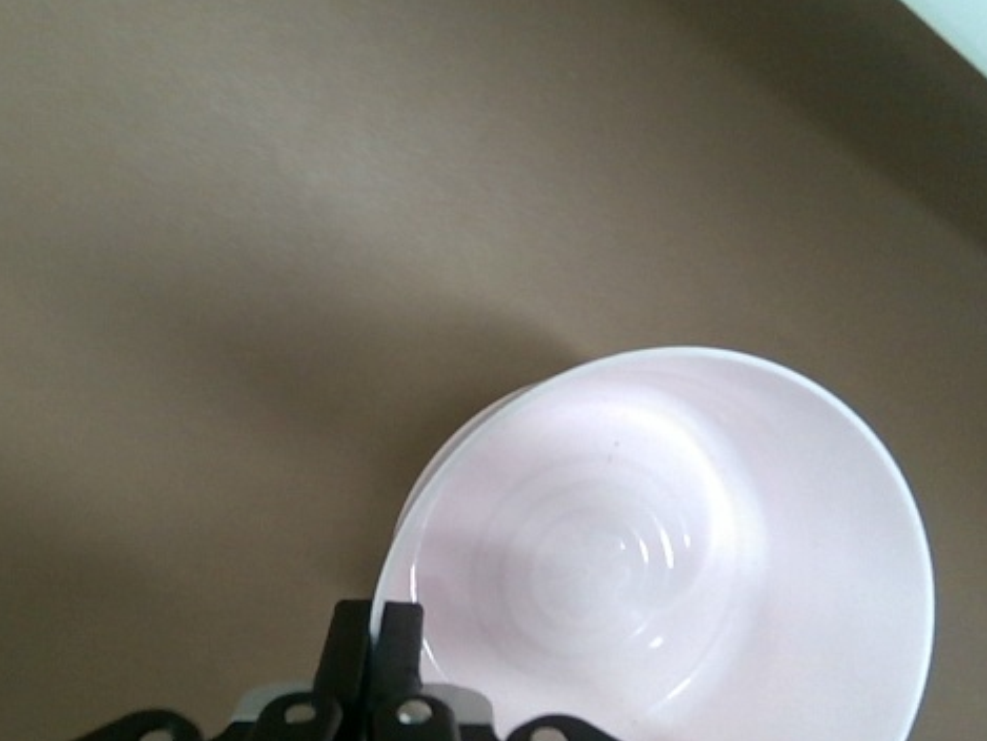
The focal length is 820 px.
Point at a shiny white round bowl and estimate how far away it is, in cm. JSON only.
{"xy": [666, 548], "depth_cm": 20.8}
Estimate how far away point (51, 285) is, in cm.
29.8
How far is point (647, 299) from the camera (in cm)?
31.5
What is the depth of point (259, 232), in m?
0.301
